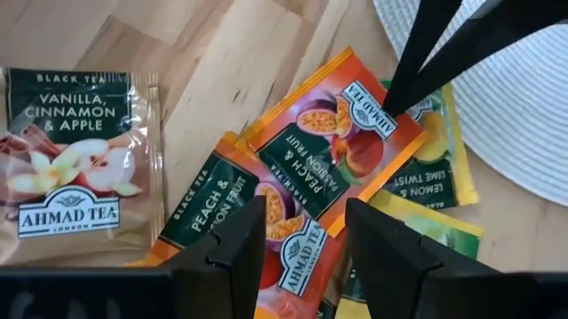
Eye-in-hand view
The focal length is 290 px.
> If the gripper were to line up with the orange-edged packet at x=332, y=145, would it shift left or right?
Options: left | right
right
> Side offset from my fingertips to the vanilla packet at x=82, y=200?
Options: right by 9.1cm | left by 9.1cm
left by 9.1cm
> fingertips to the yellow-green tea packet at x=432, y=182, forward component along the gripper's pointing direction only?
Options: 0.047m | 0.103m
0.047m
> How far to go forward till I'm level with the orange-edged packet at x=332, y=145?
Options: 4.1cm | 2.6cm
4.1cm
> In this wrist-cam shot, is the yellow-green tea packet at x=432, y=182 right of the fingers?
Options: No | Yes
Yes
